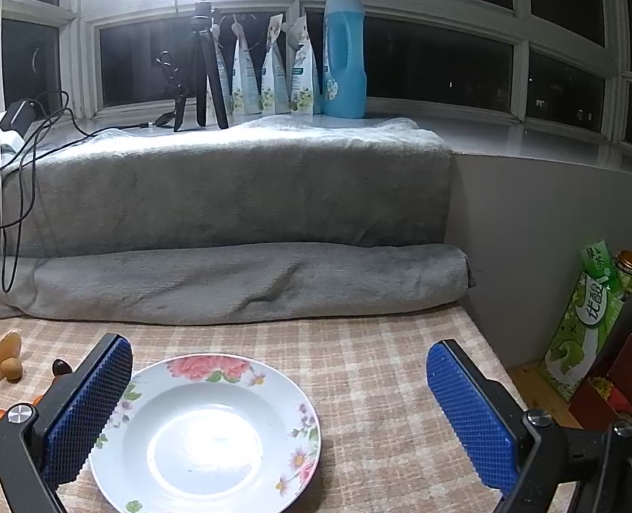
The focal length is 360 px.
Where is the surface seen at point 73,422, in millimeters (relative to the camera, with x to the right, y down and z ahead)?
(-57, 41, 64)

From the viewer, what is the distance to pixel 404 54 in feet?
3.425

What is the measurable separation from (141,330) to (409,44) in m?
1.165

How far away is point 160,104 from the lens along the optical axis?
100.0 centimetres

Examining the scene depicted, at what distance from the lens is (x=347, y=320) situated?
41.2cm

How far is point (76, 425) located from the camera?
0.065 m

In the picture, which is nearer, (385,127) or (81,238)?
(81,238)

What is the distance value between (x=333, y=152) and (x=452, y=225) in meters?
0.189

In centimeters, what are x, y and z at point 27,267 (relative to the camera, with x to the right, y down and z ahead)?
(-37.3, 2.0, 35.3)

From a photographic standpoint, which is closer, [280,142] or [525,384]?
[280,142]

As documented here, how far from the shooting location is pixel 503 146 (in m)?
0.484

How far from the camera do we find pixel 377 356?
36.2 cm

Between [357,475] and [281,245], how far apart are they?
0.263 metres

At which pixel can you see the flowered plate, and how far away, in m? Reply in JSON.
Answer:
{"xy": [211, 452], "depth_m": 0.244}

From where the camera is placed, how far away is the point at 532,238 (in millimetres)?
482

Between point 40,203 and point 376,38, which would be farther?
point 376,38

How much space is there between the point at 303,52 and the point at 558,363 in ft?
2.717

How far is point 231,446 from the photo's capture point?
0.251 m
